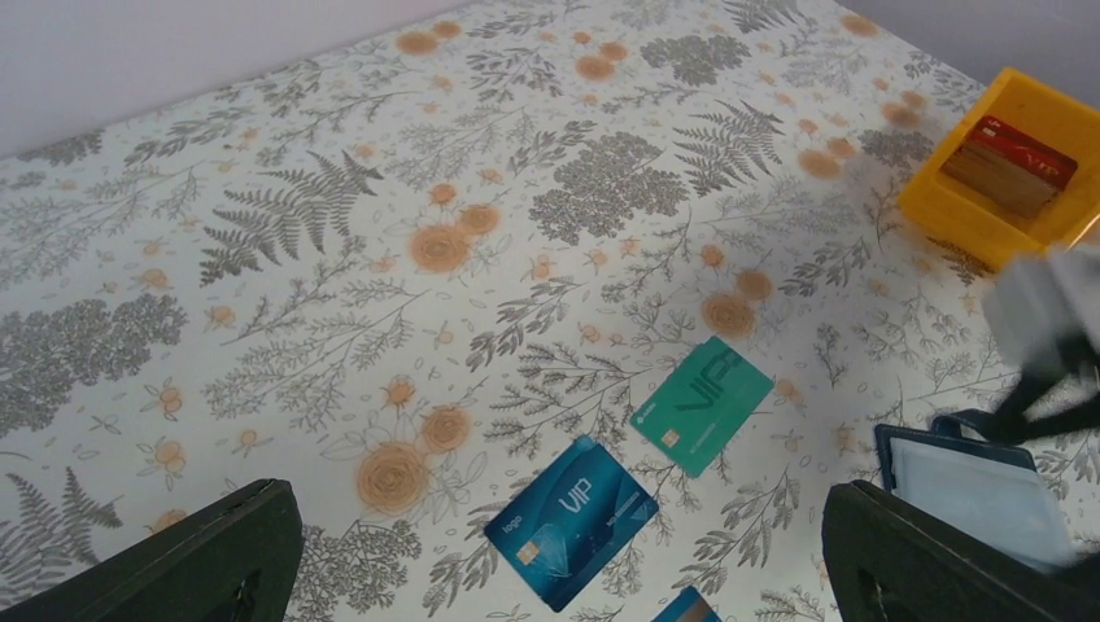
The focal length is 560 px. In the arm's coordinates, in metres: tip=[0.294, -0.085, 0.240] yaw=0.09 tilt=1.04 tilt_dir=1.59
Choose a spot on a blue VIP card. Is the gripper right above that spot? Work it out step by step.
Blue VIP card: at (575, 517)
Going straight down, the gripper lands: below the image
Gap right in the image ≈ 0.033 m
Gap up in the image ≈ 0.059 m
Image right, in the arm's axes = (cos(yaw), sin(yaw)) = (cos(0.09), sin(0.09)) = (0.996, 0.090)
Image up, in the arm's axes = (-sin(yaw), cos(yaw)) = (-0.090, 0.996)
Move = gap right × image right + gap up × image up = 0.033 × (0.996, 0.090) + 0.059 × (-0.090, 0.996) = (0.028, 0.062) m
Target = tip + move = (0.294, -0.085) + (0.028, 0.062) = (0.322, -0.023) m
Length of the move = √(0.028² + 0.062²) = 0.068 m
Lined up (within 0.02 m)? 0.068 ≥ 0.02, so no
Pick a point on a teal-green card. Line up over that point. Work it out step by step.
Teal-green card: at (705, 401)
Going straight down, the gripper lands: below the image
Gap right in the image ≈ 0.122 m
Gap up in the image ≈ 0.137 m
Image right, in the arm's axes = (cos(yaw), sin(yaw)) = (cos(0.09), sin(0.09)) = (0.996, 0.090)
Image up, in the arm's axes = (-sin(yaw), cos(yaw)) = (-0.090, 0.996)
Move = gap right × image right + gap up × image up = 0.122 × (0.996, 0.090) + 0.137 × (-0.090, 0.996) = (0.109, 0.147) m
Target = tip + move = (0.294, -0.085) + (0.109, 0.147) = (0.403, 0.062) m
Length of the move = √(0.109² + 0.147²) = 0.183 m
Already lined up (within 0.02 m)? 0.183 ≥ 0.02, so no
